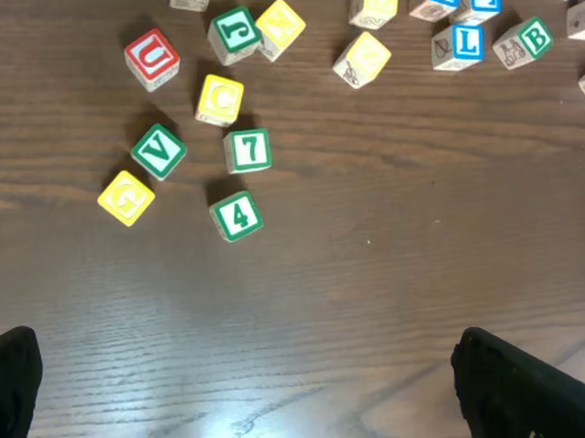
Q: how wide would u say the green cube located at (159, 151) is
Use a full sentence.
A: From the image, the width of the green cube located at (159, 151) is estimated at 3.0 cm.
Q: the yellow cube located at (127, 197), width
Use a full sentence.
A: The yellow cube located at (127, 197) has a width of 2.9 cm.
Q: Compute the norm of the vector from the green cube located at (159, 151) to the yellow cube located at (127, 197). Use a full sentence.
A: The distance of the green cube located at (159, 151) from the yellow cube located at (127, 197) is about 4.1 cm.
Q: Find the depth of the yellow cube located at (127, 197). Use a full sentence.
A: The estimated depth of the yellow cube located at (127, 197) from the camera is 30.9 cm.
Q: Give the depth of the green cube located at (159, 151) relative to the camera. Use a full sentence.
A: The green cube located at (159, 151) is at a depth of 31.4 cm.
